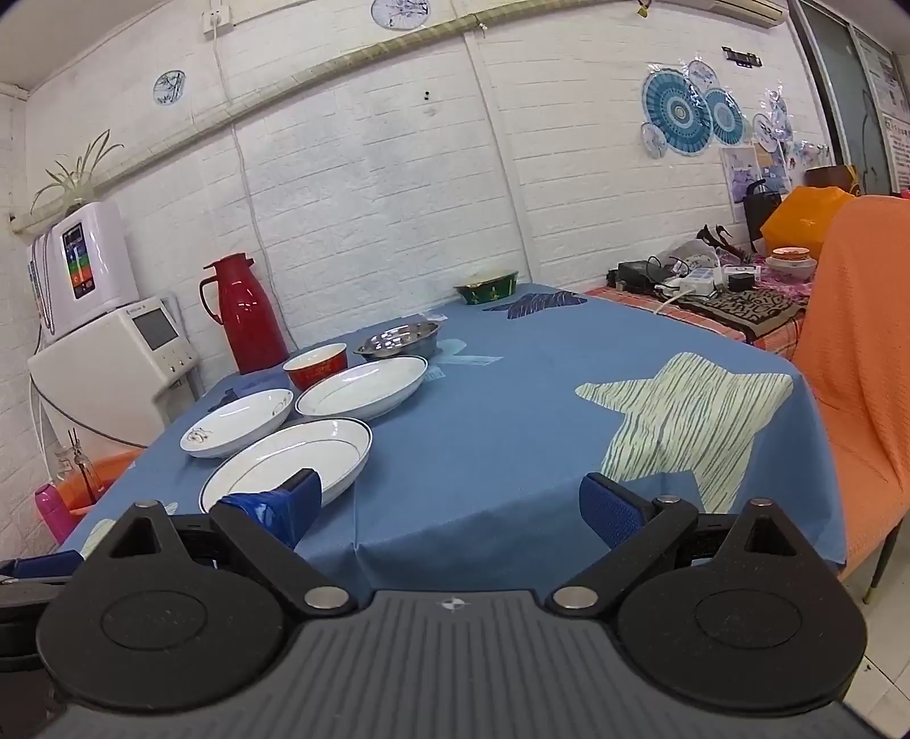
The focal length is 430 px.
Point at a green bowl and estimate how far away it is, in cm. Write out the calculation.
Location: (484, 291)
Edge pixels: (461, 296), (516, 283)
Apparent size = √((516 − 461)² + (296 − 283)²) = 57 px
True size ≈ 13.4 cm
Distance = focal length × true size ÷ apparent size = 430 × 13.4 ÷ 57 = 101.1 cm
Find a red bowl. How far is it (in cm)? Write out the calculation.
Location: (323, 362)
Edge pixels: (291, 378), (346, 348)
Apparent size = √((346 − 291)² + (378 − 348)²) = 63 px
True size ≈ 9.6 cm
Distance = focal length × true size ÷ apparent size = 430 × 9.6 ÷ 63 = 65.5 cm
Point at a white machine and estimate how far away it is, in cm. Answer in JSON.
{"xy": [115, 373], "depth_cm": 77.2}
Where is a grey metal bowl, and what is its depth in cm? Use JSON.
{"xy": [412, 345], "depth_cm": 60.6}
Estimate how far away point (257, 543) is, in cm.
7.0
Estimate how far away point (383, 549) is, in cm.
27.4
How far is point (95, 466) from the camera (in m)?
0.794
